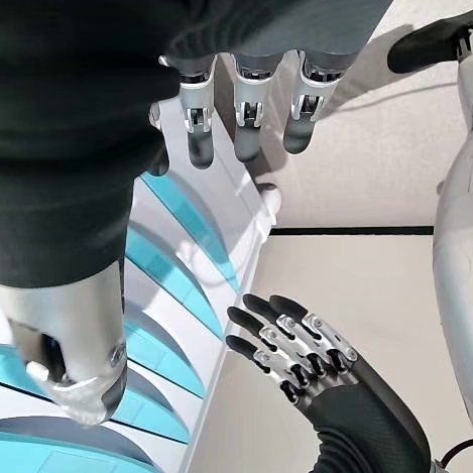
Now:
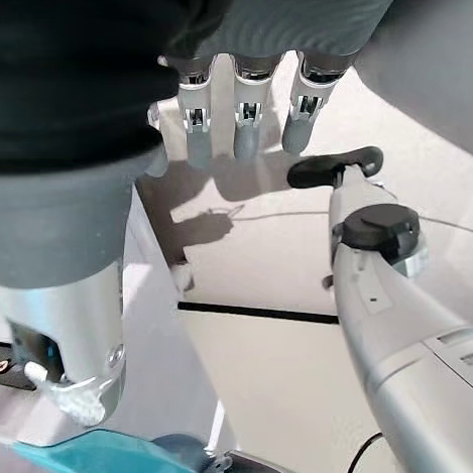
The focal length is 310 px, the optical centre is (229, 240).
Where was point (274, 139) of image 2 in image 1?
hidden
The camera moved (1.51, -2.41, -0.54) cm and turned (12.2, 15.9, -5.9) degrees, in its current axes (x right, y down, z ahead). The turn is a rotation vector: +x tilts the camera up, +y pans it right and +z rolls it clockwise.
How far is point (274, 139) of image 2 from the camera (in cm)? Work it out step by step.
Match in image 1: hidden, so can't triangulate
Estimated depth: about 73.8 cm
